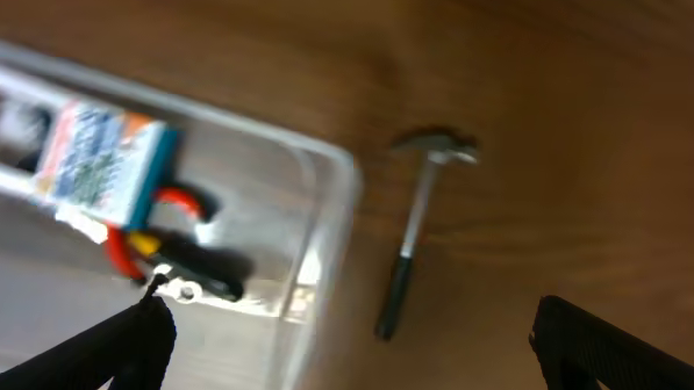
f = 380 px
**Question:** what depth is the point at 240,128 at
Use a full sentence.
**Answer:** The estimated depth of the point at 240,128 from the camera is 28.7 centimeters.

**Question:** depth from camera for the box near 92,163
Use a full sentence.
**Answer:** The camera sees the box near 92,163 at a depth of 25.3 centimeters.

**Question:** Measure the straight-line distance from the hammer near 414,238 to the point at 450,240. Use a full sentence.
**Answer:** From the hammer near 414,238 to the point at 450,240 it is 3.4 centimeters.

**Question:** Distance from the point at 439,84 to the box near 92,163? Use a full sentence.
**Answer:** From the box near 92,163 to the point at 439,84 it is 25.3 centimeters.

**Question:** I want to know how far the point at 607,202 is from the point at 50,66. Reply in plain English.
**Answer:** Straight-line distance, the point at 607,202 to the point at 50,66: 45.0 centimeters.

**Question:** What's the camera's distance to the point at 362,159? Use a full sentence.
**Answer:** The depth of the point at 362,159 is 29.9 centimeters.

